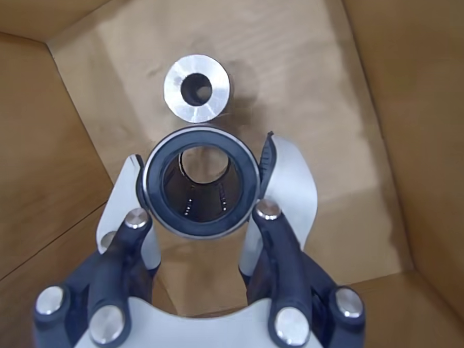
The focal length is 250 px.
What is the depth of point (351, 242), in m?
0.196
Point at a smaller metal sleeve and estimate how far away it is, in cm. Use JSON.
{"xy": [216, 84], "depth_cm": 13.7}
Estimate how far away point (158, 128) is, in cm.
20.1
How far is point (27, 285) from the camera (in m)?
0.125
